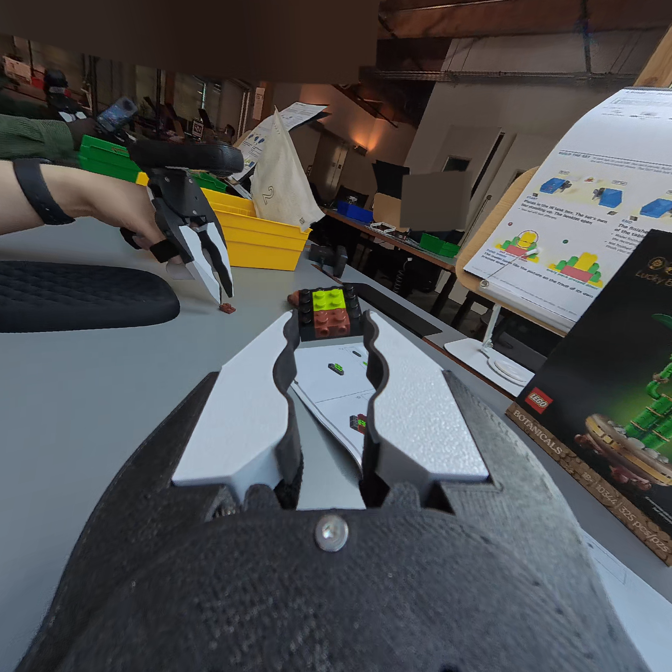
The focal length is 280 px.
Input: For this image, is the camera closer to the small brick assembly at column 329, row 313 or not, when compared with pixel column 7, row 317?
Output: yes
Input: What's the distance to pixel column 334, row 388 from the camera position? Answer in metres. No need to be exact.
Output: Approximately 0.33 m.
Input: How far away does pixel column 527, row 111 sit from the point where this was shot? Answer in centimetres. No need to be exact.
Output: It's roughly 378 cm from the lens.
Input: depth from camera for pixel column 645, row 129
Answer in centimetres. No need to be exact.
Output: 41 cm or so.
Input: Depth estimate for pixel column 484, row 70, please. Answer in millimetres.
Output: Looks like 3976 mm.
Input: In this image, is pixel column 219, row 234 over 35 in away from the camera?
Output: no
